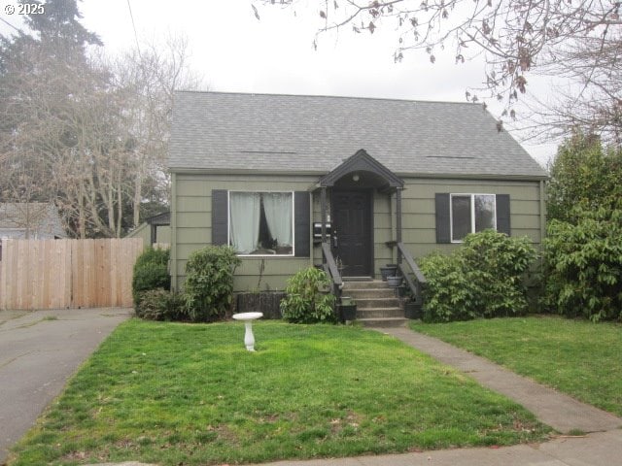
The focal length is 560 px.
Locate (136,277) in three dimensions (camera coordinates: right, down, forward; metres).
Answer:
(-3.81, 0.97, 12.33)

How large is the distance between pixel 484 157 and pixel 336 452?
10636mm

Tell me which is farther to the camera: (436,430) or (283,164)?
(283,164)

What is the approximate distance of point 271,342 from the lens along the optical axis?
836 centimetres

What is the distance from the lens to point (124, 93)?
23156 mm

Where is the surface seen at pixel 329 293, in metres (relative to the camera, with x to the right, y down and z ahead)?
(0.37, 1.18, 10.96)

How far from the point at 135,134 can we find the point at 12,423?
20242mm

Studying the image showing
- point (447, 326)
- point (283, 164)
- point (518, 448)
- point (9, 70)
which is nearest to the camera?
point (518, 448)

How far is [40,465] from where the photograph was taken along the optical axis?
4211 millimetres

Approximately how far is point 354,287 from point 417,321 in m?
1.54

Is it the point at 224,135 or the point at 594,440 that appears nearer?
the point at 594,440

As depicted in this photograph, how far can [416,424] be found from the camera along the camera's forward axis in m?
5.14

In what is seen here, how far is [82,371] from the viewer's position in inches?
265

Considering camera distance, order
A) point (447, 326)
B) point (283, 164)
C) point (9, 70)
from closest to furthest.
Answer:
1. point (447, 326)
2. point (283, 164)
3. point (9, 70)

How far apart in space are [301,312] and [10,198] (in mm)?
16711

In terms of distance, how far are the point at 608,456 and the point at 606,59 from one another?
4760mm

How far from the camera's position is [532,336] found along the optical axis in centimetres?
930

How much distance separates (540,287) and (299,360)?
7.58 metres

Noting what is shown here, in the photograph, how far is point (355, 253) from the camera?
42.0ft

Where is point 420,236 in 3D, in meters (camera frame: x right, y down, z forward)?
(2.51, 0.08, 12.94)

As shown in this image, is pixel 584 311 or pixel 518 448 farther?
pixel 584 311

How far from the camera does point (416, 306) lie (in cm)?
1118

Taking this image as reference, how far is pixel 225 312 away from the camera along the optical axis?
37.2ft
